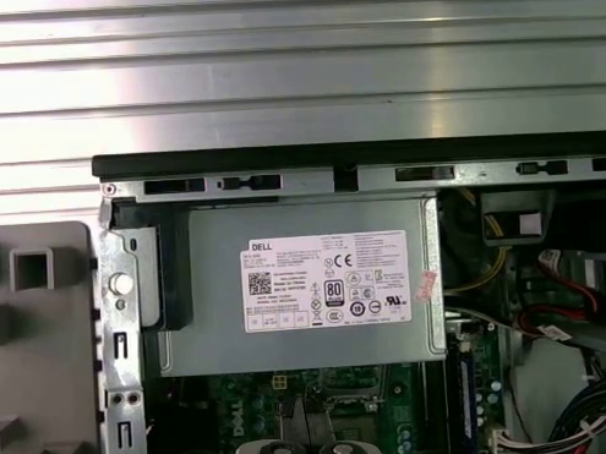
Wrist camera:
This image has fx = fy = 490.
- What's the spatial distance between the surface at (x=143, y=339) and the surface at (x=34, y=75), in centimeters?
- 27.4cm
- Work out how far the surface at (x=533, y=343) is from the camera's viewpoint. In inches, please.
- 15.3in
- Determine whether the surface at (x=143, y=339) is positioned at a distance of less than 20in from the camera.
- yes
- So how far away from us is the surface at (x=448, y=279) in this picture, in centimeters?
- 38.5cm
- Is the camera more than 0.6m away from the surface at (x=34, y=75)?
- no
